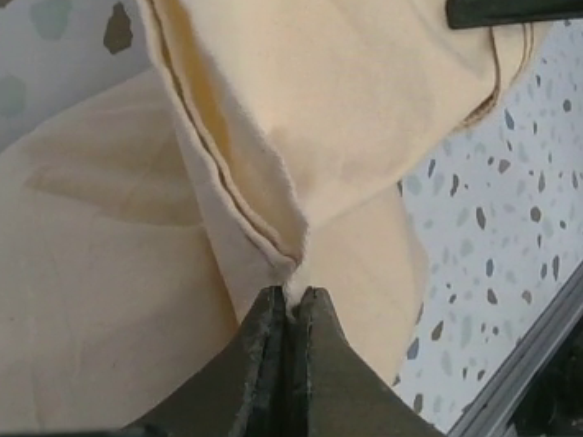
Q: distance from camera to point (544, 143)? (Unit: cm) Roughly is fine.
A: The depth is 62 centimetres.
Q: distance from point (59, 377) to point (544, 143)? (Unit: cm) Roughly is fine.
A: It comes to 52 centimetres.
Q: Report the depth value at point (564, 194). (Unit: cm) Roughly is fine.
A: 65 centimetres or so.
